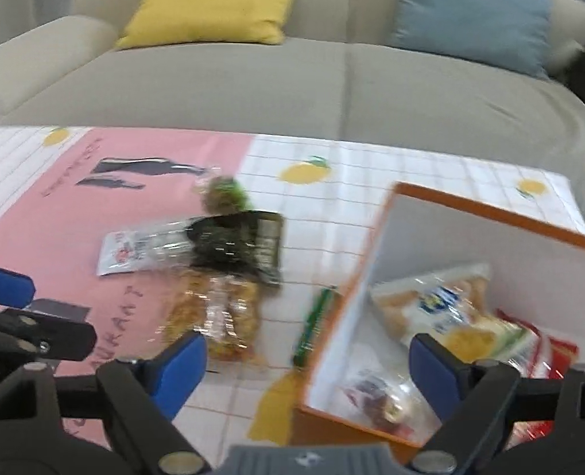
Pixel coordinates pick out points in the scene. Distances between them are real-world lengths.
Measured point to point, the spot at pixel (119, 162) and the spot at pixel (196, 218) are 0.227m apart.
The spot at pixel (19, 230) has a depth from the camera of 0.456m.
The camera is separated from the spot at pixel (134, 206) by 0.499m.
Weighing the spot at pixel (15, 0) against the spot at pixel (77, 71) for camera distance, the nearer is the spot at pixel (77, 71).
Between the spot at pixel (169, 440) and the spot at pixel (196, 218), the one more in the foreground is the spot at pixel (169, 440).
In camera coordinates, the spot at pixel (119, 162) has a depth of 0.583m.
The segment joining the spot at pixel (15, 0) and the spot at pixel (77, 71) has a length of 2.248m.
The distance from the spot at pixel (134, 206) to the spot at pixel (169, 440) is 0.475m.
